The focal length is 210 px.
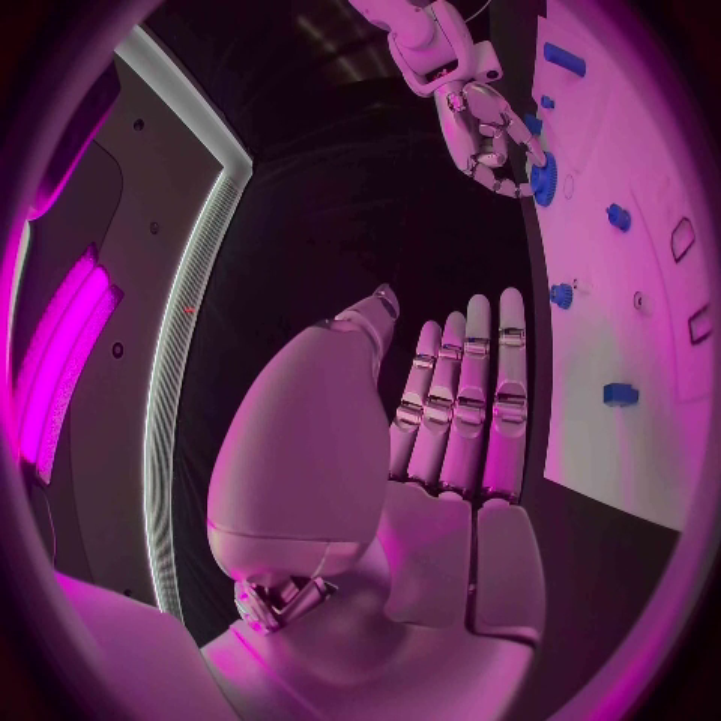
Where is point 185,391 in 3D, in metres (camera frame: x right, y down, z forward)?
(-1.113, 0.145, 0.994)

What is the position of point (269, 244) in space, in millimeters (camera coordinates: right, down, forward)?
(-529, -532, 1016)

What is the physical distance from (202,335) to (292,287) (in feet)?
2.382

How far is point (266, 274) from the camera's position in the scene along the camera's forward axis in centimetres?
94.9

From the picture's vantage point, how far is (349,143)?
106.3cm

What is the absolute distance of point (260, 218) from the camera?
1144 mm

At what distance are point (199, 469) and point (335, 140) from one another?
187.5cm

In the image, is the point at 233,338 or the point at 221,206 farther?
the point at 221,206

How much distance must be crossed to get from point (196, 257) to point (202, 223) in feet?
0.830

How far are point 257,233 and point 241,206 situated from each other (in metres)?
0.576

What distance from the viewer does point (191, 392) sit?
0.965m

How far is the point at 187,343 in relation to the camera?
106.1 centimetres

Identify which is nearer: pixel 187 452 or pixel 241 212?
pixel 187 452

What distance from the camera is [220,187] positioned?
4.118 ft

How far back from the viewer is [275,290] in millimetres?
892

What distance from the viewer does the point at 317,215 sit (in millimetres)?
937

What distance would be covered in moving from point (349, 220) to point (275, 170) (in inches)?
43.00

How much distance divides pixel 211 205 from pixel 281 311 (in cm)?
127.0

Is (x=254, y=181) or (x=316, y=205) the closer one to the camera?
(x=316, y=205)

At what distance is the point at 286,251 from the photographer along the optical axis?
94.1 centimetres

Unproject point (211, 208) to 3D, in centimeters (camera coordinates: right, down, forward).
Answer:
(-122.9, -99.4, 120.3)
